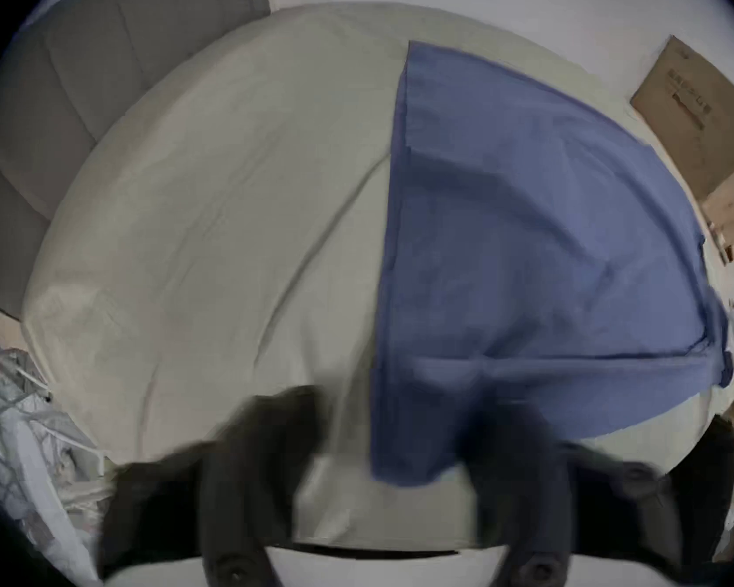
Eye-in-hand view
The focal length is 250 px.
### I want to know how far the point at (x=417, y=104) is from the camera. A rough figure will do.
0.18 metres

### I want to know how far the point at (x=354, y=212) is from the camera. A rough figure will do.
0.14 metres

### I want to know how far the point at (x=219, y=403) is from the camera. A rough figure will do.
0.11 metres

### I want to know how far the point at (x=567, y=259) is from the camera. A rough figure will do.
0.14 metres

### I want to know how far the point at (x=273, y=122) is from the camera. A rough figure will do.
0.17 metres

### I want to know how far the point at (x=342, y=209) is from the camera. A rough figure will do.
0.14 metres

